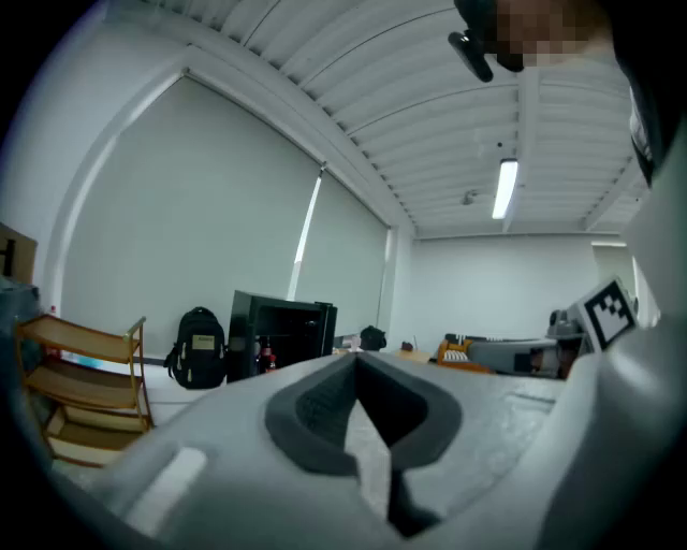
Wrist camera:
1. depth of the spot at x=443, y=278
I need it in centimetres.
Roughly 324.9 centimetres from the viewpoint.
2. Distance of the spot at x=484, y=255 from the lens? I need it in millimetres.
I'd estimate 2831 millimetres.
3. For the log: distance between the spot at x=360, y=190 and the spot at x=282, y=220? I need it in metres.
They're about 1.308 metres apart.
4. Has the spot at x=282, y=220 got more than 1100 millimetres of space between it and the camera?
yes
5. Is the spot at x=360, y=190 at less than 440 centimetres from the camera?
yes
